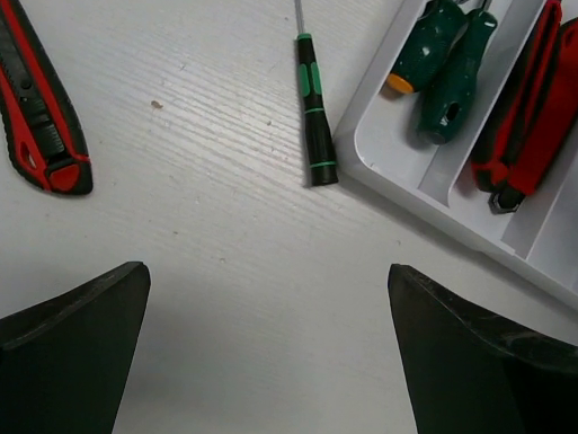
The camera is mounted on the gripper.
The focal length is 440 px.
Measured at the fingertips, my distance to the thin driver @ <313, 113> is 16 cm.
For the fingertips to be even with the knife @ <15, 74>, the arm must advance 13 cm.
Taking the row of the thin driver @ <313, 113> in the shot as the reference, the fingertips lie below it.
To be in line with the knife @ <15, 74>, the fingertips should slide 14 cm to the left.
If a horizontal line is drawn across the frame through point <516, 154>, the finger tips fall below it.
